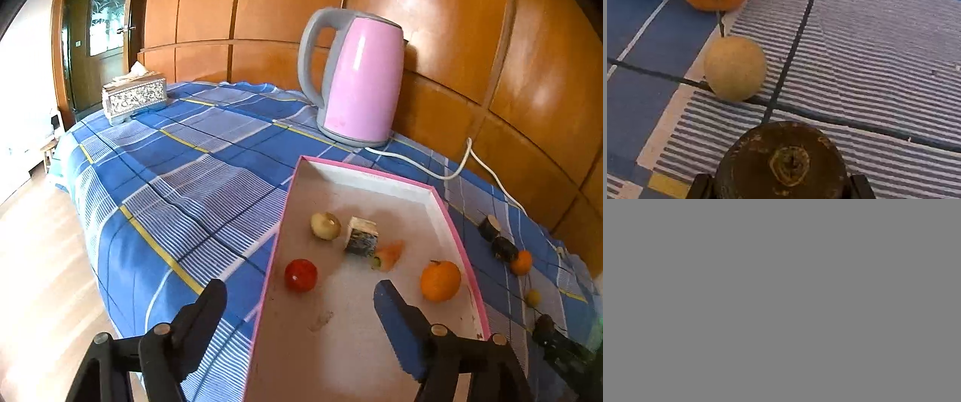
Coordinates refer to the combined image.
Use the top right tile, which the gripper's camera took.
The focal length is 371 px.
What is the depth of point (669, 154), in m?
0.134
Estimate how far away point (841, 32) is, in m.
0.181
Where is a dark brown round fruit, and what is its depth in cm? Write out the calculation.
Pixel: (781, 177)
Edge pixels: (717, 170), (844, 198)
Apparent size = sqrt((844 - 717)^2 + (198 - 170)^2) = 130 px
True size ≈ 3.9 cm
Distance from the camera = focal length * true size / apparent size = 371 * 3.9 / 130 = 11.1 cm
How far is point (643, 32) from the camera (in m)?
0.177
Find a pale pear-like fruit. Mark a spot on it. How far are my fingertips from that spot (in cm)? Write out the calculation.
Where the fingertips would meet: pixel (783, 187), depth ≈ 12.9 cm
Pale pear-like fruit: pixel (735, 68), depth ≈ 14.1 cm
Forward = object depth - fingertip depth = 14.1 - 12.9 = 1.2 cm
Right of the fingertips ≈ -1.8 cm
Down from the fingertips ≈ -4.3 cm
Distance = sqrt(forward^2 + right^2 + down^2) = sqrt(1.2^2 + (-1.8)^2 + (-4.3)^2) = 4.8 cm
